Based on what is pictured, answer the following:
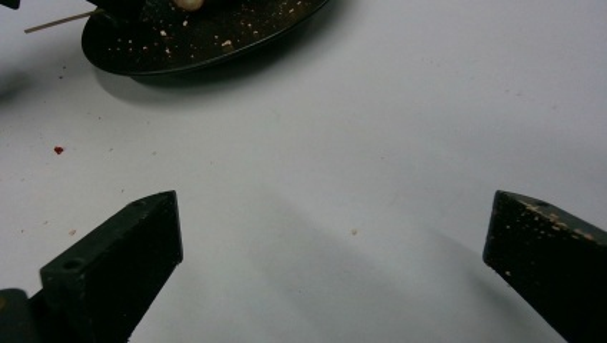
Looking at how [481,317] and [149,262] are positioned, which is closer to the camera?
[149,262]

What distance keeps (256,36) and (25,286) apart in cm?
16.9

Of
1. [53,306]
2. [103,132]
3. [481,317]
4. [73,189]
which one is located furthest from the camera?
[103,132]

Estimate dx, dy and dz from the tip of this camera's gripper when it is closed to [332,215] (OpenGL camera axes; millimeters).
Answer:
(4, -9, -15)

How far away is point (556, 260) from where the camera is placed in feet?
0.217

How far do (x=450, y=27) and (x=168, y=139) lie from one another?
178 mm

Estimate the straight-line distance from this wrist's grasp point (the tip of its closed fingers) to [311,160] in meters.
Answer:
0.037

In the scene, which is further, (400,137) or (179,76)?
(179,76)

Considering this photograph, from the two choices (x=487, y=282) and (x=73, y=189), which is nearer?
(x=487, y=282)

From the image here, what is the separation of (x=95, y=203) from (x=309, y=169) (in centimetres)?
11.2

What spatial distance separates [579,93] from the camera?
0.453ft

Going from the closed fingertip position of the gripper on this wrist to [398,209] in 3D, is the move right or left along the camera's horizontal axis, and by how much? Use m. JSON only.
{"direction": "right", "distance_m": 0.029}

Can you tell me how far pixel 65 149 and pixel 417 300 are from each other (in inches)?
8.34

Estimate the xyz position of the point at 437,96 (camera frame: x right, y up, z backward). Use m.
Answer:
(0.067, 0.038, -0.154)

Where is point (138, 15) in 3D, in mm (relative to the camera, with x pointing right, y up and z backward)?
(-125, 120, -235)

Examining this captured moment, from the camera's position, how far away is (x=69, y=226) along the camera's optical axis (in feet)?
0.500

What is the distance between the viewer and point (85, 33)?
0.756 feet

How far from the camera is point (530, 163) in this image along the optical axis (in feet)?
0.405

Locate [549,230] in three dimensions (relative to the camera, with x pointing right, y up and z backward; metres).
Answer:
(0.054, -0.013, -0.067)

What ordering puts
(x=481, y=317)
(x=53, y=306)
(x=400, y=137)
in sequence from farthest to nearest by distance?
(x=400, y=137), (x=481, y=317), (x=53, y=306)

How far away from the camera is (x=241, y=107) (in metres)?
0.180

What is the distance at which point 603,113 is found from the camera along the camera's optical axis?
0.426 ft

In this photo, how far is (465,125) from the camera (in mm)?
141

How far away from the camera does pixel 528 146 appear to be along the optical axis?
128 millimetres

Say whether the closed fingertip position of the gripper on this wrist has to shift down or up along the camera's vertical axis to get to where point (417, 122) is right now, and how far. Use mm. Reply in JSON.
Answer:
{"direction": "up", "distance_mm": 32}

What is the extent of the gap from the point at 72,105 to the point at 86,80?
0.088ft

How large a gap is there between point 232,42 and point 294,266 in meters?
0.146
